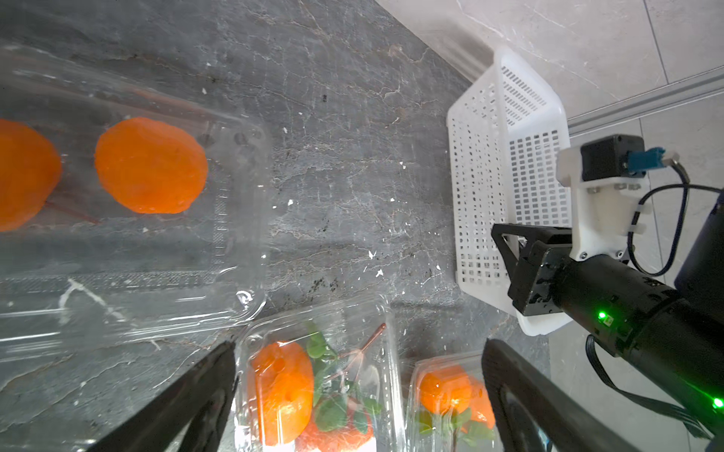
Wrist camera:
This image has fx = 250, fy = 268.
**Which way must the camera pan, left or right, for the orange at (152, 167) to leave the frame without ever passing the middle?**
Right.

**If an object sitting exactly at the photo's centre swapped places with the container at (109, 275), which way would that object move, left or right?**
Left.

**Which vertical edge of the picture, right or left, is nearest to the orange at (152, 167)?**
Left.

